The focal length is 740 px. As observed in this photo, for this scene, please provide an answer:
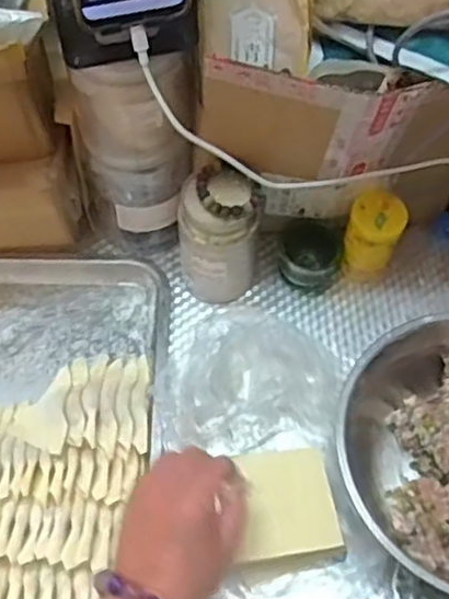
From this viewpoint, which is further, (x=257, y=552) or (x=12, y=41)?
(x=257, y=552)

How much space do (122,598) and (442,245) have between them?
49.8 centimetres

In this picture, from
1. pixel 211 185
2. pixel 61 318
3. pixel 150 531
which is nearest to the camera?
pixel 150 531

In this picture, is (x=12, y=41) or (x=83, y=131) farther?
(x=83, y=131)

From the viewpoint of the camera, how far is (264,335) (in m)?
0.645

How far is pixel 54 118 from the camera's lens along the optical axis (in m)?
0.623

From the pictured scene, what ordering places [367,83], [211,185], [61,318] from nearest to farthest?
[367,83] < [211,185] < [61,318]

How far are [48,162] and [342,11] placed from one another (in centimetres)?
27.6

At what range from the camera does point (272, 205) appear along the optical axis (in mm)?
727

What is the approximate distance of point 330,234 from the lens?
0.740m

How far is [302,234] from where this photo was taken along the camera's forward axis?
76.8 centimetres

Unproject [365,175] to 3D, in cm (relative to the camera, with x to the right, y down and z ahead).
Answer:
(12.4, -11.0, 66.2)

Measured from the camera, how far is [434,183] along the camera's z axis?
2.505 feet

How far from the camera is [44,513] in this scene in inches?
23.80

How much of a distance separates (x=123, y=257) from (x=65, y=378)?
143 mm

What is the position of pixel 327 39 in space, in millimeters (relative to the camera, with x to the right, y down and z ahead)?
(84, -212, 605)

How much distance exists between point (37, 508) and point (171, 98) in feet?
1.172

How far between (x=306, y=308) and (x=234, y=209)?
160 millimetres

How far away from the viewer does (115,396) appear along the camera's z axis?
2.188 feet

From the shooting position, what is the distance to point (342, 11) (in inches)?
22.91

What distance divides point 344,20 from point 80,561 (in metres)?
0.472

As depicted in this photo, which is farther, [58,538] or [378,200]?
[378,200]

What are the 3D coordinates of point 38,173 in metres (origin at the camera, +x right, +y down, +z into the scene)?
(-0.166, -0.113, 0.653)
